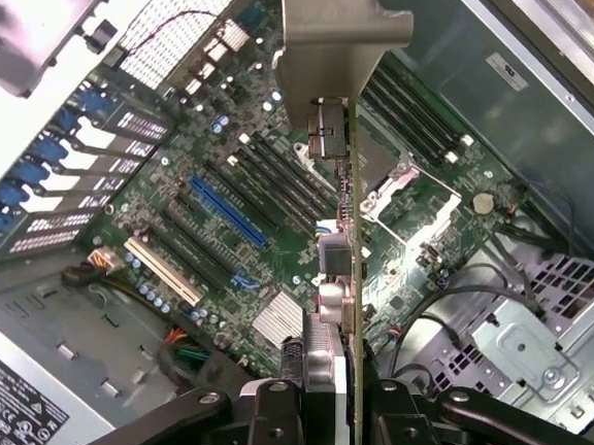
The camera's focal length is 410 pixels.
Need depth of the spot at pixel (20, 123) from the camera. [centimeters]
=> Approximately 23.1 cm.
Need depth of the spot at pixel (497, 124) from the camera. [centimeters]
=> Approximately 32.2 cm.
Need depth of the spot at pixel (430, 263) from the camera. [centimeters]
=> Approximately 38.0 cm.
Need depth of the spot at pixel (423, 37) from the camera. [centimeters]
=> Approximately 30.8 cm.
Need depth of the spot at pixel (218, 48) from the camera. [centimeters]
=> Approximately 34.5 cm.
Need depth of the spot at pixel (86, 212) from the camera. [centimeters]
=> Approximately 35.8 cm.
